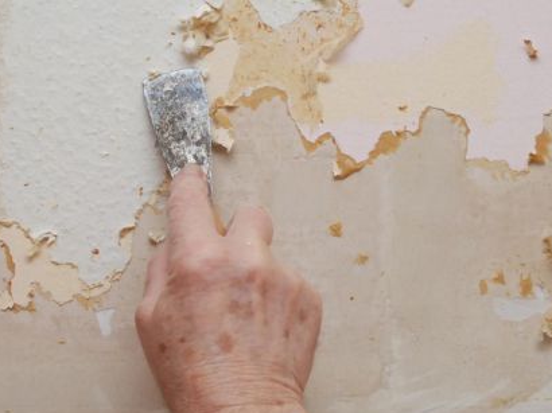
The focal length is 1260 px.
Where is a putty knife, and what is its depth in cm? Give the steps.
Position in the image: (181, 119)
Edges: (171, 71), (212, 190)
Size in the image = sqrt((212 - 171)^2 + (190 - 71)^2) = 126 px
Real size: about 8.5 cm
Distance = focal length * real size / size in the image = 1260 * 8.5 / 126 = 85.0 cm
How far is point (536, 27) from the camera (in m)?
0.882
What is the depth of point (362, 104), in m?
0.876
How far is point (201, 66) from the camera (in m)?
0.873
